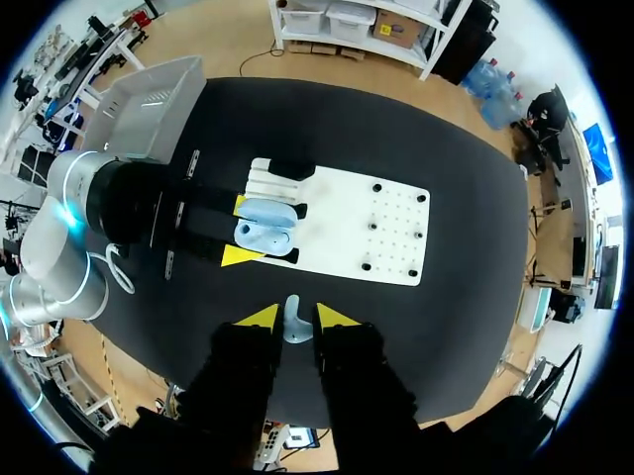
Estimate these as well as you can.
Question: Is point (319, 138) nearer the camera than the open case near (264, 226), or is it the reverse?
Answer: the open case near (264, 226)

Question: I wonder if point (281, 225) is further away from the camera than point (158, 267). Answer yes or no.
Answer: no

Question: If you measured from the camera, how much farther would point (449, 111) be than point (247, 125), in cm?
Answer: 76cm

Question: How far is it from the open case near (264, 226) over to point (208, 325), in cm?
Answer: 25cm

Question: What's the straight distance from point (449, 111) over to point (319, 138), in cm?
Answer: 150cm

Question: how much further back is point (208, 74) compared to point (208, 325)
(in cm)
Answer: 89cm

